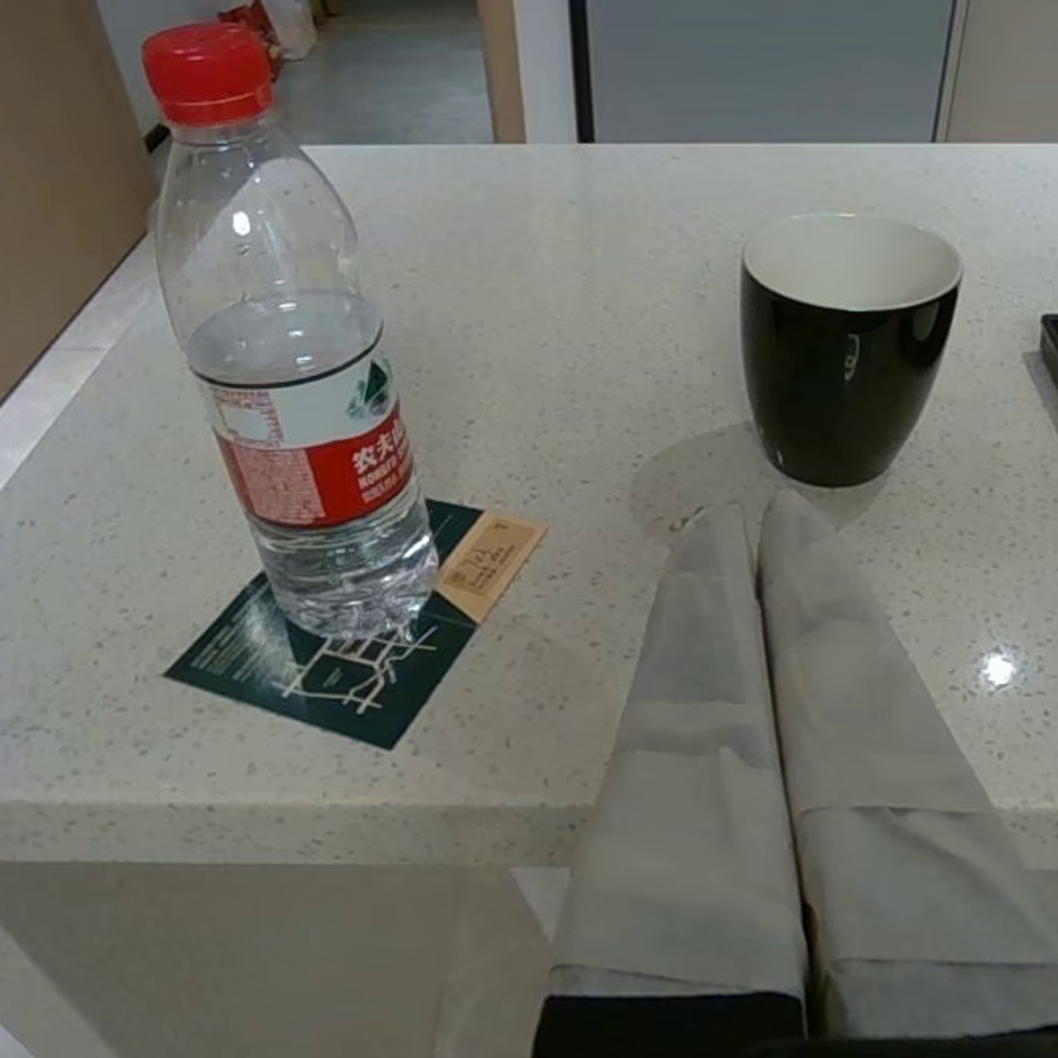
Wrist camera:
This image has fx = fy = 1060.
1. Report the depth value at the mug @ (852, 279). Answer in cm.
47.2
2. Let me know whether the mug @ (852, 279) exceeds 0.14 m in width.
no
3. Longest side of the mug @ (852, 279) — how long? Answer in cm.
12.0
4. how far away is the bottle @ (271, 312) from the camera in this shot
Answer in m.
0.310
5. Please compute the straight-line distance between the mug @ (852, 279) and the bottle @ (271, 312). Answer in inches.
10.4
